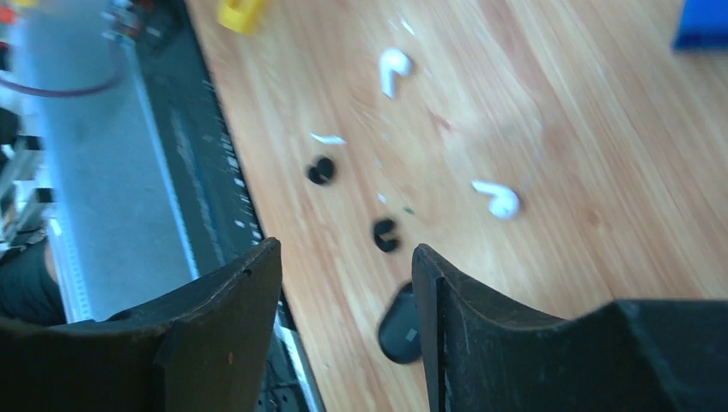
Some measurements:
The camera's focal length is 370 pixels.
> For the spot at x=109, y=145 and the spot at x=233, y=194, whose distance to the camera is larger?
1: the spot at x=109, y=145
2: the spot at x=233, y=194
1
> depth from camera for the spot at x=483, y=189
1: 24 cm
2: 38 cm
1
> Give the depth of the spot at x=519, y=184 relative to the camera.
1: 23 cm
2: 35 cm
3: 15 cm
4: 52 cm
1
